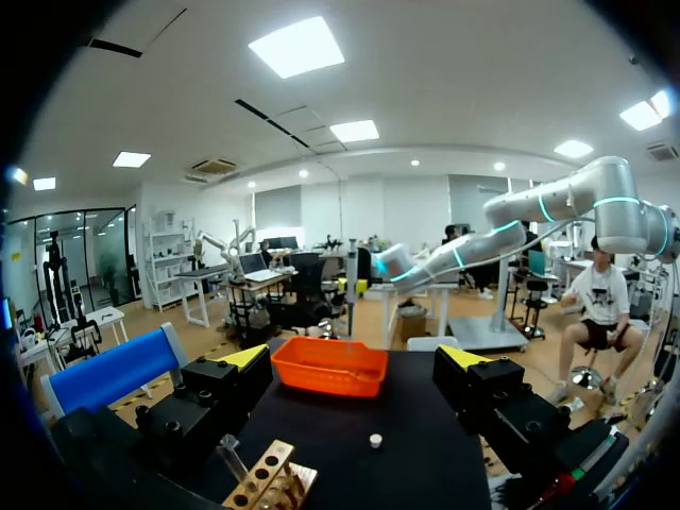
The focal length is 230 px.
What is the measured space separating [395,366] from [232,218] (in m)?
6.14

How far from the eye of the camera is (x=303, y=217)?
5693 mm

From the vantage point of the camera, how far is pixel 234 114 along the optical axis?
1.86 m

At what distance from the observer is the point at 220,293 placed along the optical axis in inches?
168.58

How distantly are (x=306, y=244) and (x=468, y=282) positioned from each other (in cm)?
398.0

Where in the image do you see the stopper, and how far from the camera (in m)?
(374,440), 0.329 m

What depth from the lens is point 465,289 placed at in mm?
4058

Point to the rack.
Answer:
[271, 481]

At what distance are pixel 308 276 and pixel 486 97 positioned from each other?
266.6 centimetres

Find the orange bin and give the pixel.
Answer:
[330, 367]

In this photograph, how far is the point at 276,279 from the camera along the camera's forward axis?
7.348 ft

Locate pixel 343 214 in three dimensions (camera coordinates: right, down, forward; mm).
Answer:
(-174, -1268, 5450)

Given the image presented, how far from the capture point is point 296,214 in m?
5.72

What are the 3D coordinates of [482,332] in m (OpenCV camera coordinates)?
(1.411, 0.709, 2.044)

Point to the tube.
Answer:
(228,456)

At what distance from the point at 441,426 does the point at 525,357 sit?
1.97 meters

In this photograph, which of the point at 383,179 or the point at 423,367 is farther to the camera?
the point at 383,179

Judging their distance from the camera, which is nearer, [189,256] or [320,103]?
[320,103]

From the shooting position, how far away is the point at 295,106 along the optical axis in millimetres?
2006

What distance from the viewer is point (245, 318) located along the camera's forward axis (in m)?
2.03
